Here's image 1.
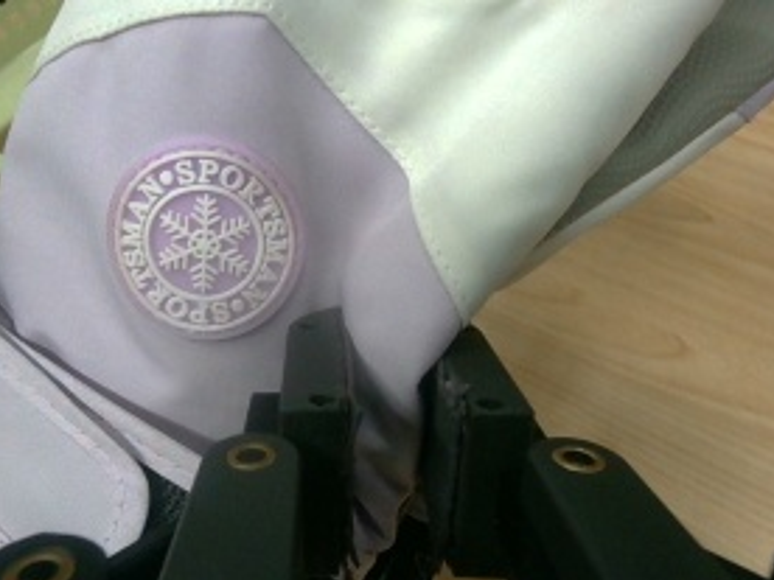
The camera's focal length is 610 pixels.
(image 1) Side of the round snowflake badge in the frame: left.
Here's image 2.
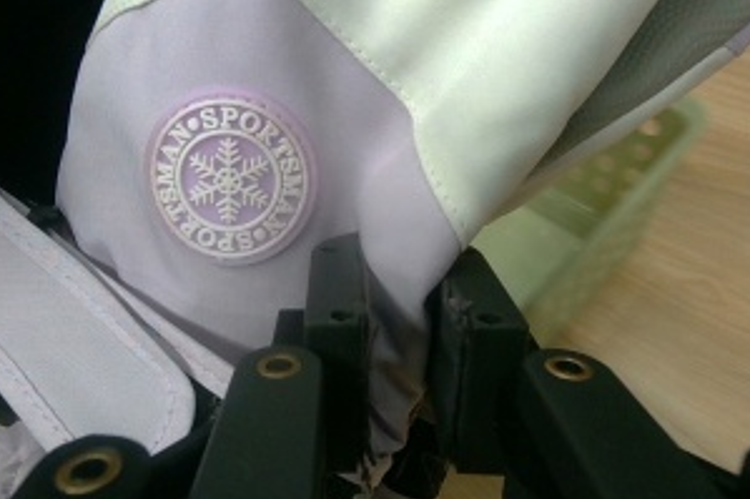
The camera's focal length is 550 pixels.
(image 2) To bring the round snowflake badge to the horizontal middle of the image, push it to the right.
